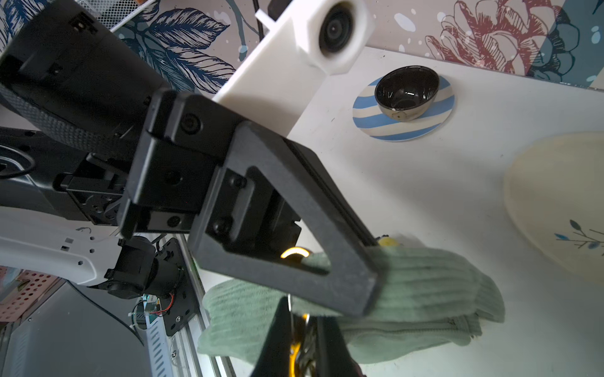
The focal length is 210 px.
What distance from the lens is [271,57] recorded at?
100mm

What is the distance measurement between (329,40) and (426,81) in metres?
0.401

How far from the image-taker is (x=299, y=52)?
0.338ft

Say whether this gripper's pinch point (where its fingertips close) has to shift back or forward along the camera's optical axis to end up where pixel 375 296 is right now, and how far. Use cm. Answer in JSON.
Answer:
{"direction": "back", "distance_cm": 3.1}

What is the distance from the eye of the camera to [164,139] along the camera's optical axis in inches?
3.41

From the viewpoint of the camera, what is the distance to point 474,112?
0.399 m

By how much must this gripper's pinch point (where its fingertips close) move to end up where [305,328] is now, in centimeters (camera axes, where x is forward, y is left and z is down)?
(-1.4, 0.0, 0.0)

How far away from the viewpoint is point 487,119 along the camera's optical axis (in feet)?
1.255

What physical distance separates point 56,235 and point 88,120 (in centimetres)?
28.2

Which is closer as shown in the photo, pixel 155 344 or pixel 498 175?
pixel 498 175

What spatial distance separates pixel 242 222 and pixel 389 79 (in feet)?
1.500

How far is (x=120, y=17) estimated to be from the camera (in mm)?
399

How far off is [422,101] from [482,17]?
20.2cm

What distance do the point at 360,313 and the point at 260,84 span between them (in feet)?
0.329

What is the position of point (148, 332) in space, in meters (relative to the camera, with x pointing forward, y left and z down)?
(0.426, 0.312, 0.275)

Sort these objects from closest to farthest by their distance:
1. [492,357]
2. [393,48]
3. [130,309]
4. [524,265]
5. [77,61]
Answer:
[77,61] < [492,357] < [524,265] < [130,309] < [393,48]

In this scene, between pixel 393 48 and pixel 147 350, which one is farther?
pixel 393 48

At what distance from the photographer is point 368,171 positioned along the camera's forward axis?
1.380ft

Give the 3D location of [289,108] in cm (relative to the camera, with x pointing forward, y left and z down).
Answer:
(11.9, 0.7, -4.1)

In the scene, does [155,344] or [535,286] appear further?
[155,344]

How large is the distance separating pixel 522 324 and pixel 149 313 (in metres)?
0.614

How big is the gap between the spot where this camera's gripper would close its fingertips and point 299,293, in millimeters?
26

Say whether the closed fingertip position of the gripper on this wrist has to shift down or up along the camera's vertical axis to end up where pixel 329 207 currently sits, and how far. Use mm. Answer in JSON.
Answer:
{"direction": "up", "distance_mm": 44}

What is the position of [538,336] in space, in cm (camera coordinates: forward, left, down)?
(23.9, -26.5, 15.9)

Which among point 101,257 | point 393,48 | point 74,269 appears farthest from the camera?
point 393,48

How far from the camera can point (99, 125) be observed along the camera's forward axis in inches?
4.98

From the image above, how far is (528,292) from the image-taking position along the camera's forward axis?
0.847 ft
